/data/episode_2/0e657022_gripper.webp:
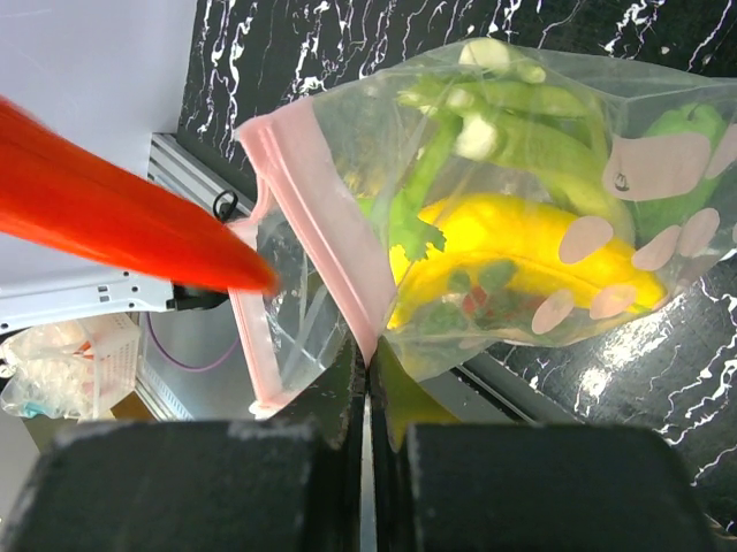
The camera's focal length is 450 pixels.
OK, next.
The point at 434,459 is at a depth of 3 cm.
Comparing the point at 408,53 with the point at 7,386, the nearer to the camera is the point at 408,53.
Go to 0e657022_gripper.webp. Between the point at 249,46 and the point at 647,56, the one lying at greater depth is the point at 249,46.
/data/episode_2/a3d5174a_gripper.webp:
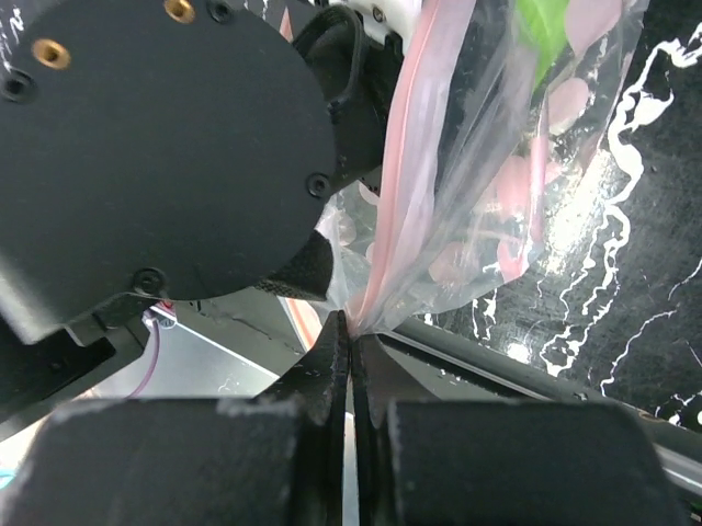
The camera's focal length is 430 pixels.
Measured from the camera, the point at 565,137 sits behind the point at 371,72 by 12 cm.
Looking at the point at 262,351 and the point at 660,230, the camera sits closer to the point at 660,230.
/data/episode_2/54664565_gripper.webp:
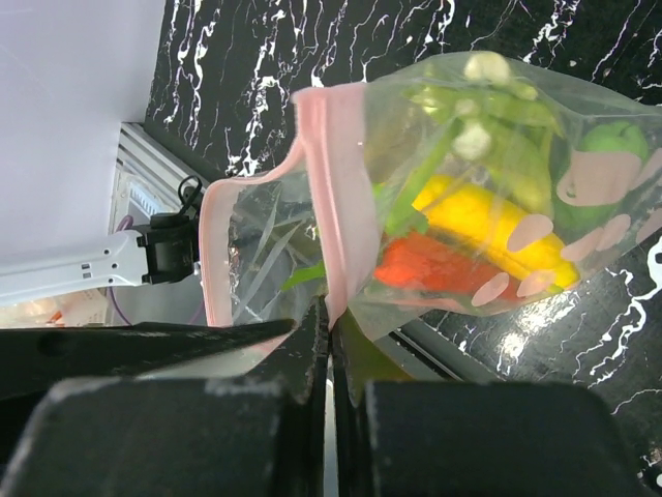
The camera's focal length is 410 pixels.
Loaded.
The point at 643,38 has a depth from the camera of 31 cm.
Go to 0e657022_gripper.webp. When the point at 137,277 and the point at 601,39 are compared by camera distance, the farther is the point at 137,277.
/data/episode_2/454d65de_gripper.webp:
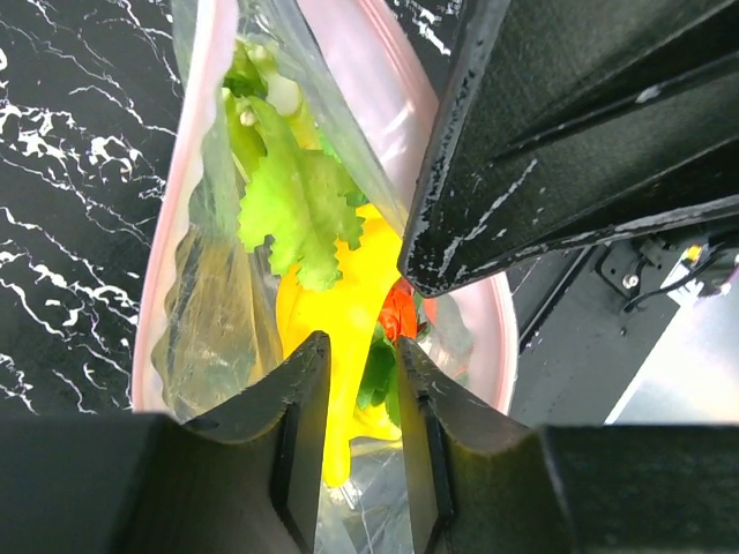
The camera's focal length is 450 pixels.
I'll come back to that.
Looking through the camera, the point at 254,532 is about 6 cm away.
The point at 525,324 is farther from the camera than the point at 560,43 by 40 cm.
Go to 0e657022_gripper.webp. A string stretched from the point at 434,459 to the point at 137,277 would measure 51 cm.
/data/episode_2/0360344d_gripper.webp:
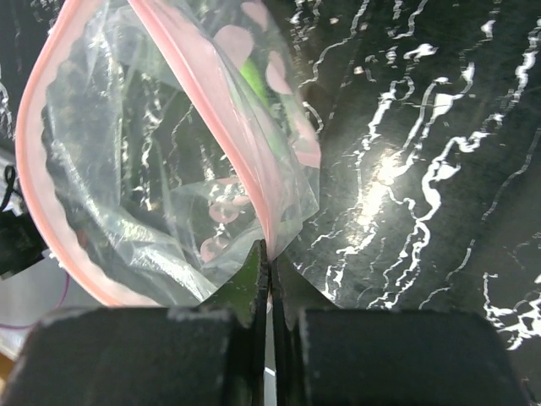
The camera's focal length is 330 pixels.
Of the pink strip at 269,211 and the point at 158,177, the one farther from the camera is the point at 158,177.
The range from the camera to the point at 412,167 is 32 cm.
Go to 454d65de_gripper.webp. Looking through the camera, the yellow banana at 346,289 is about 18 cm away.
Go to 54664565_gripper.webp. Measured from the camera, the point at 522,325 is 40 cm away.
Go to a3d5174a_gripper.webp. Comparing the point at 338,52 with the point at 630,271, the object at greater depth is the point at 630,271.
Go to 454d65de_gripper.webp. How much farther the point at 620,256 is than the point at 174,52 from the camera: 6 cm.
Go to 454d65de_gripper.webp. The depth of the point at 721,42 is 6 cm.
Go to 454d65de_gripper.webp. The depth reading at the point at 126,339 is 40 cm.
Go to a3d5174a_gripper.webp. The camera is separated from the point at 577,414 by 3 cm.
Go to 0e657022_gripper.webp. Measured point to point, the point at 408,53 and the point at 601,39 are 17 cm apart.
